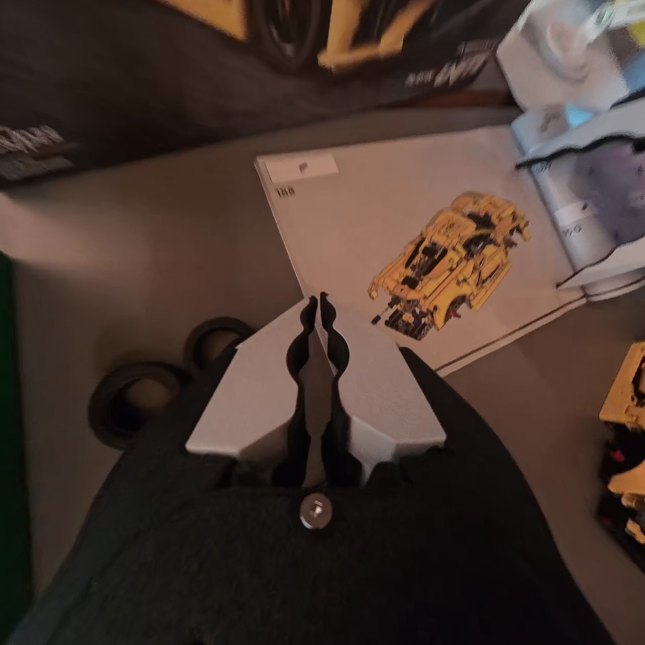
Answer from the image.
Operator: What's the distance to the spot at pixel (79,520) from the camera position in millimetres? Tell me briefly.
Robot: About 135 mm.
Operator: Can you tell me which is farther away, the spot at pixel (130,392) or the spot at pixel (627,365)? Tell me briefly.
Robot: The spot at pixel (627,365) is the farther one.
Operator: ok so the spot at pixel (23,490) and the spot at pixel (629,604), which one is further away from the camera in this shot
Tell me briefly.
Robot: That would be the spot at pixel (629,604).
